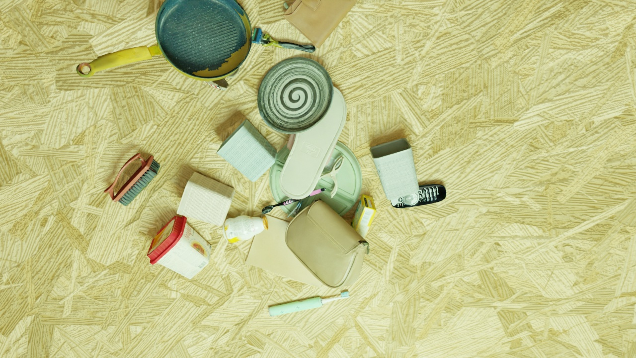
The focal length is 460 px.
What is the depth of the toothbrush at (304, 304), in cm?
122.3
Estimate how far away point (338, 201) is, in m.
1.10
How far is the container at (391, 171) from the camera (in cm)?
106.9
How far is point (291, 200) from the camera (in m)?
1.09
